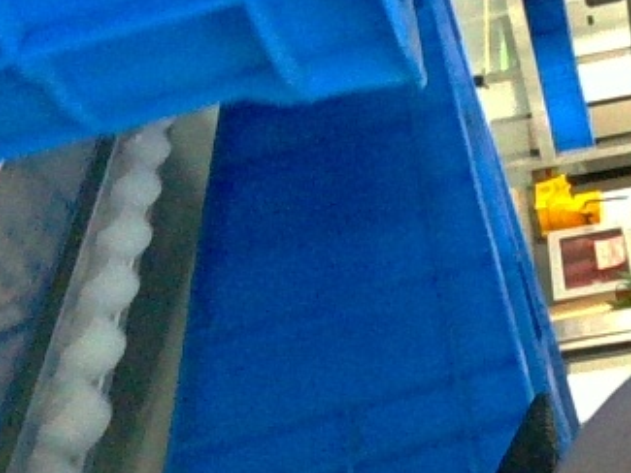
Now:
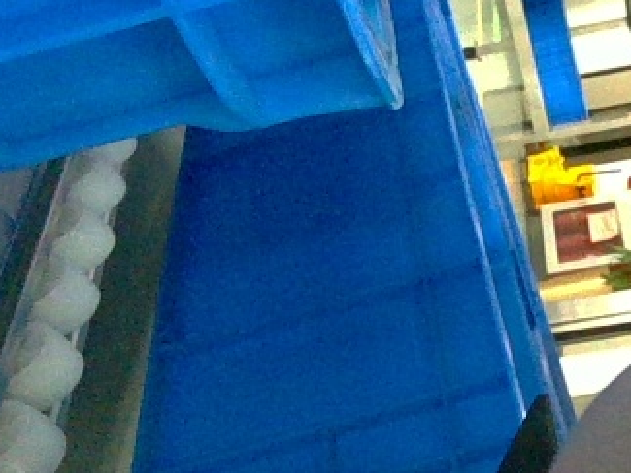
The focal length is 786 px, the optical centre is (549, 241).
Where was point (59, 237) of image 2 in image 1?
[103, 229]
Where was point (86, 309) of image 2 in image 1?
[127, 293]
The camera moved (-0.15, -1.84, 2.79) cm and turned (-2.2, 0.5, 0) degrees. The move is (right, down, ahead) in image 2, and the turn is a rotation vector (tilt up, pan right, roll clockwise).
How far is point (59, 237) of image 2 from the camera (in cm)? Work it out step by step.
Match in image 1: (103, 229)
Lens distortion: small
With the camera's turn undone = (103, 229) rotated by (2.2, -0.5, 0) degrees = (93, 199)
Shift in y = 199 − 237 = -38 px
Pixels from centre = 199 − 241 = -42 px
Depth = (focal length × move down − pixels from centre × move ahead) ÷ shift = (786 × (-1.84) − (-42) × 2.79) ÷ (-38) = (-1446.24 − (-117.18)) ÷ (-38) = -1329.06 ÷ (-38) = 35.0 cm
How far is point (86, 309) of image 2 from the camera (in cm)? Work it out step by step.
Match in image 1: (127, 293)
Lens distortion: small
With the camera's turn undone = (127, 293) rotated by (2.2, -0.5, 0) degrees = (119, 263)
Shift in y = 263 − 309 = -46 px
Pixels from centre = 263 − 241 = 22 px
Depth = (focal length × move down − pixels from centre × move ahead) ÷ shift = (786 × (-1.84) − 22 × 2.79) ÷ (-46) = (-1446.24 − 61.38) ÷ (-46) = -1507.62 ÷ (-46) = 32.8 cm
